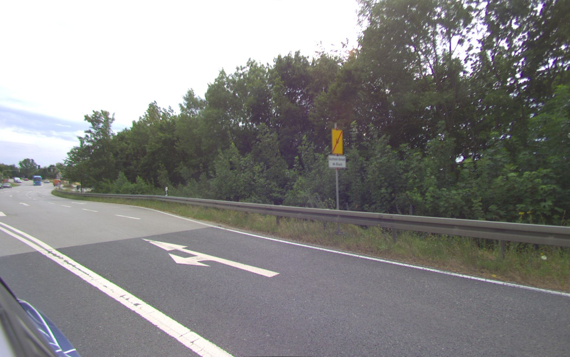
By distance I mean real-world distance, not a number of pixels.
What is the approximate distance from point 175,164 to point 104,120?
12401 mm

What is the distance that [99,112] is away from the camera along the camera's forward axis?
3783 cm

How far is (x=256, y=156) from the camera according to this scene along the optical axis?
61.2 ft

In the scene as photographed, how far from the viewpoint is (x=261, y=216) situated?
11060 millimetres

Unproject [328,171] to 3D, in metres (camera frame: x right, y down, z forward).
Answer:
(1.64, -0.19, 10.19)

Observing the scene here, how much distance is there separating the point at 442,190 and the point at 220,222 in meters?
7.30

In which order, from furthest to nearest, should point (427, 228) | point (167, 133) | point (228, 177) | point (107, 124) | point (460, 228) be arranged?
point (107, 124) → point (167, 133) → point (228, 177) → point (427, 228) → point (460, 228)

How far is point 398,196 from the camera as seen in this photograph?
8.30m

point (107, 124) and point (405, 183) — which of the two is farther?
point (107, 124)

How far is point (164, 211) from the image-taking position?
17005mm

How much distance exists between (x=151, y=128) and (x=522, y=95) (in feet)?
124

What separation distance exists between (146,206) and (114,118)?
24.6 m

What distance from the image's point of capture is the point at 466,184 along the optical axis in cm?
763

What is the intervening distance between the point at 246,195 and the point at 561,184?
10604mm

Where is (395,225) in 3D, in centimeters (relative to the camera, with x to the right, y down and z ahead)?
(245, 99, 633)

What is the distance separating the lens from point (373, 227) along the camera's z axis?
7.95 m

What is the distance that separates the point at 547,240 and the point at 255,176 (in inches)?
433

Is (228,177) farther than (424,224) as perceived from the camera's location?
Yes

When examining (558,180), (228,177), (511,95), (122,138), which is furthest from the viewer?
(122,138)

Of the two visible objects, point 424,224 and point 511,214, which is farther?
point 511,214

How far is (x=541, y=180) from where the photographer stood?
6.51 m

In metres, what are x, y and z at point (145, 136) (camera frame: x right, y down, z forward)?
(-17.29, -5.15, 37.90)

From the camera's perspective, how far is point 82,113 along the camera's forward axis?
36.8m
